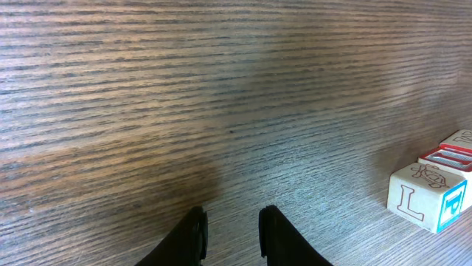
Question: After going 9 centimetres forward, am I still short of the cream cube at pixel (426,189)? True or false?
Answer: False

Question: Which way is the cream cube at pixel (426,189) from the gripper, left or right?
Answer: It's right for the cream cube at pixel (426,189).

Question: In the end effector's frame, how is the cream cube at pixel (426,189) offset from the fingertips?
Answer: Go 11.7 centimetres to the right, 2.2 centimetres down and 4.4 centimetres forward.

